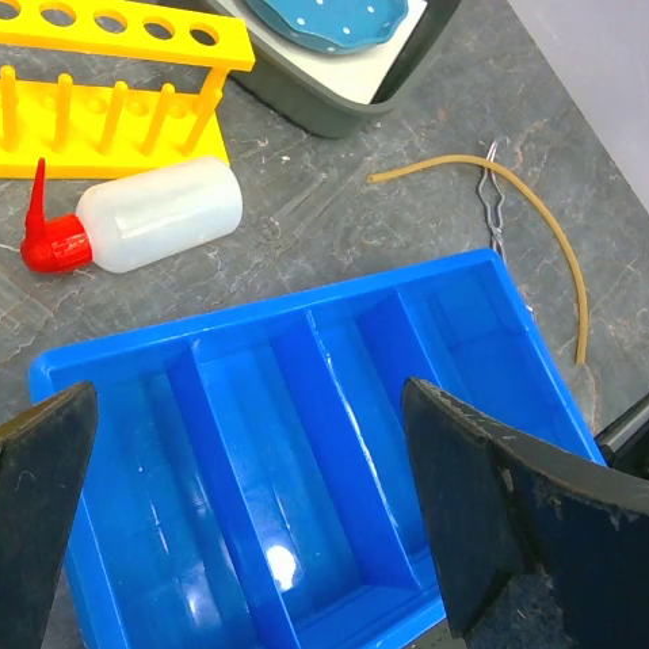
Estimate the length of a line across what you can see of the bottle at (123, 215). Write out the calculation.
Real size ≈ 14.5 cm
Opposite edges: (26, 216), (241, 214)
Size in the image = sqrt((241 - 26)^2 + (216 - 214)^2) = 215 px
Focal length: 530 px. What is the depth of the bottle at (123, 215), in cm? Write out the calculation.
Distance from the camera = focal length * real size / size in the image = 530 * 14.5 / 215 = 35.7 cm
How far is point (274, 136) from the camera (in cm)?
48.0
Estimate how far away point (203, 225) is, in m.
0.37
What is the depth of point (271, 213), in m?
0.45
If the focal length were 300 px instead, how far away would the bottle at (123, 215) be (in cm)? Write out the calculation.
Distance from the camera = focal length * real size / size in the image = 300 * 14.5 / 215 = 20.2 cm
